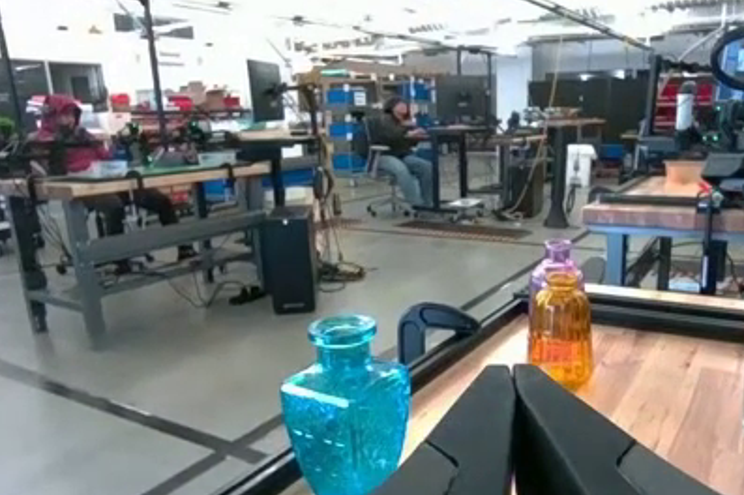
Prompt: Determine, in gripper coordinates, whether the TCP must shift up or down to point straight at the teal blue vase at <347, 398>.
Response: down

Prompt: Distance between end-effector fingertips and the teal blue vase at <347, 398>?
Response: 11.7 in

